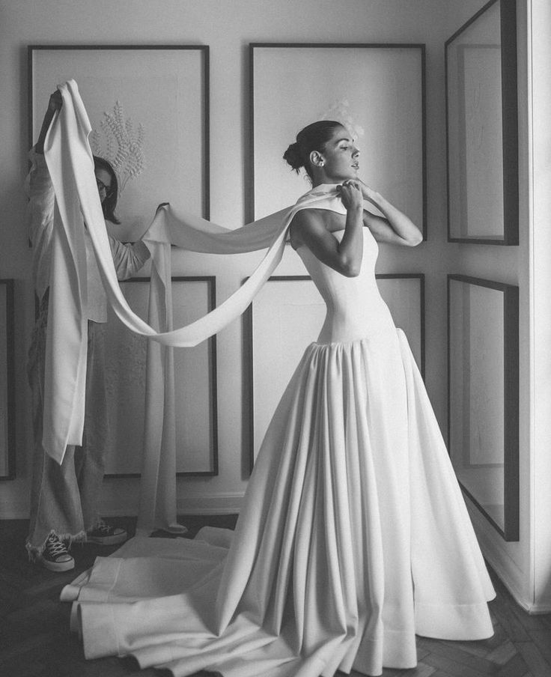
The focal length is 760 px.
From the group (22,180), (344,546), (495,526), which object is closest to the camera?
(344,546)

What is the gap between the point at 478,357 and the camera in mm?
3062

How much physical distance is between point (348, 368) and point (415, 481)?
1.48 feet

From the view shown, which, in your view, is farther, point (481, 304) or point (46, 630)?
point (481, 304)

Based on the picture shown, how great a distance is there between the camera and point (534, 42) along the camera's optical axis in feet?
8.10

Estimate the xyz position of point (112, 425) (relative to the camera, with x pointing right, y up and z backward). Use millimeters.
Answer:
(-772, -414, -3615)

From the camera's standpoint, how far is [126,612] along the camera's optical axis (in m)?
2.47

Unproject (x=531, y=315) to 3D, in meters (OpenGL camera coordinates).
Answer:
(0.85, 0.08, -2.52)

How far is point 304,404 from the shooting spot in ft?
8.14

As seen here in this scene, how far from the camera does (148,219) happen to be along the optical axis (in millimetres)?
3543

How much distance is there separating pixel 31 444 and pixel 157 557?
1.01m

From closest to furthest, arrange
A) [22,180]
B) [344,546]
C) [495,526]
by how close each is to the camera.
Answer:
[344,546] → [495,526] → [22,180]

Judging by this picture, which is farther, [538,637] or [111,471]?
[111,471]

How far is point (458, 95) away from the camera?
329 cm

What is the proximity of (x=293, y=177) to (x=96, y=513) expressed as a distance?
5.77 feet

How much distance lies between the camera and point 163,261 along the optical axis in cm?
333

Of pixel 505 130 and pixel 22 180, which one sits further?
pixel 22 180

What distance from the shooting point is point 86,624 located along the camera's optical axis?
2432 millimetres

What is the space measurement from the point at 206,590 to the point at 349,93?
225 cm

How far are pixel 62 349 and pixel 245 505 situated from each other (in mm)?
785

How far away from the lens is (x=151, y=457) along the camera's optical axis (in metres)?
3.36

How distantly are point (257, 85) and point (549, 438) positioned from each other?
2009 mm

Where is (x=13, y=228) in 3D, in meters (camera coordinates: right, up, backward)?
(-1.21, 0.51, -3.53)
